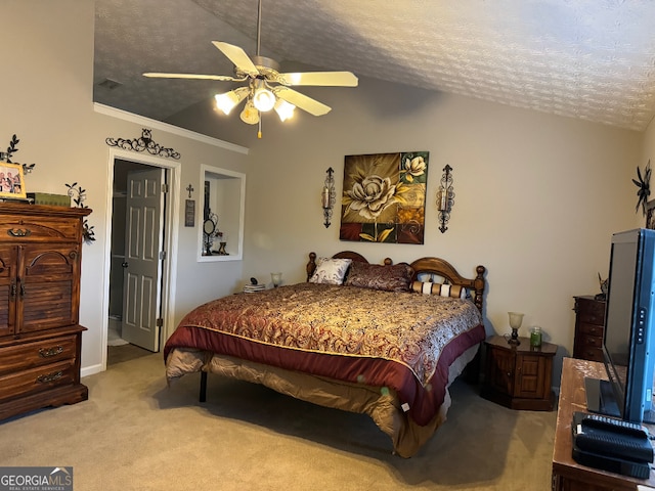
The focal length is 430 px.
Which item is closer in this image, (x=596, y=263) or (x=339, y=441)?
(x=339, y=441)

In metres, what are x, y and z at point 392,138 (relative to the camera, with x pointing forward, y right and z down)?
(4.70, 0.71, -1.17)

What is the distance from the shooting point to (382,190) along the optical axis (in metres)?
4.74

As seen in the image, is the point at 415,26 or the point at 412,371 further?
the point at 415,26

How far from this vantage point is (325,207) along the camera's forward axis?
5.04 m

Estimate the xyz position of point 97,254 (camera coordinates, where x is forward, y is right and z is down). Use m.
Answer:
(3.93, -2.11, 0.08)

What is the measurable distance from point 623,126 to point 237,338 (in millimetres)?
3586

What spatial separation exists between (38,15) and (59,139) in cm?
95

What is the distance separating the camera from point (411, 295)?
4.05 m

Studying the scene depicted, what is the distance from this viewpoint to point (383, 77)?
4.57 m

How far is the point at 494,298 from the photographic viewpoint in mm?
4199

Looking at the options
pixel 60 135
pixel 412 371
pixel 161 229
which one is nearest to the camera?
pixel 412 371

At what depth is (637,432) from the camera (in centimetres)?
121

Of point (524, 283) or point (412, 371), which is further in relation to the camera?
point (524, 283)

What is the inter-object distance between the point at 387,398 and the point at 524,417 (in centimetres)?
158

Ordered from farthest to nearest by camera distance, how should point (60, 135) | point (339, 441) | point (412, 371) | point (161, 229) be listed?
point (161, 229) → point (60, 135) → point (339, 441) → point (412, 371)

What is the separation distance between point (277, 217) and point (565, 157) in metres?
3.24

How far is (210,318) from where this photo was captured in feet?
10.3

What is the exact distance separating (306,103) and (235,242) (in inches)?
121

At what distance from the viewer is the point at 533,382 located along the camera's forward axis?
11.6 feet

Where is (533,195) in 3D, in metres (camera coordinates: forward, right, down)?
(4.04, 1.94, -0.47)

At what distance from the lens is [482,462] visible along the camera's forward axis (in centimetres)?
263

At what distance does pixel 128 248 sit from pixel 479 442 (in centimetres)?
422
